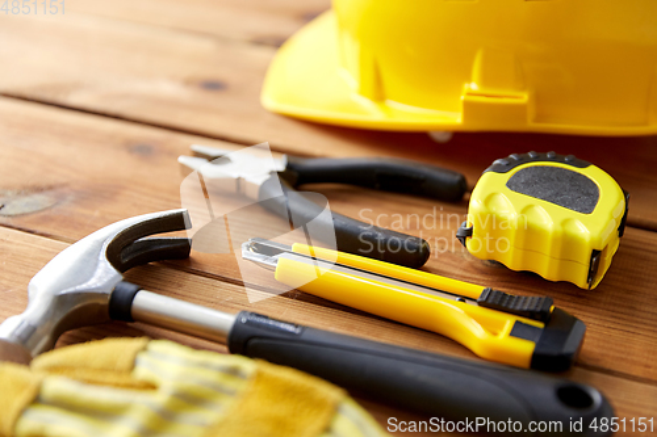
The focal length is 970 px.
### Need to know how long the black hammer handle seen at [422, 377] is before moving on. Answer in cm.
About 16.2 centimetres.

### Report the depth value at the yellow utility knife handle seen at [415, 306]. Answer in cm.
About 44.5 centimetres.

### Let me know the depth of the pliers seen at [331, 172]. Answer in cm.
About 55.2 centimetres.

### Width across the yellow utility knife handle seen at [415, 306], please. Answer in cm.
About 2.5 centimetres.

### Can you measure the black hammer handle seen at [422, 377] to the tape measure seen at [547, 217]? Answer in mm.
About 112 millimetres.

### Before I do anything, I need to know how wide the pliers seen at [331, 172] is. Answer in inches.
About 2.0 inches.

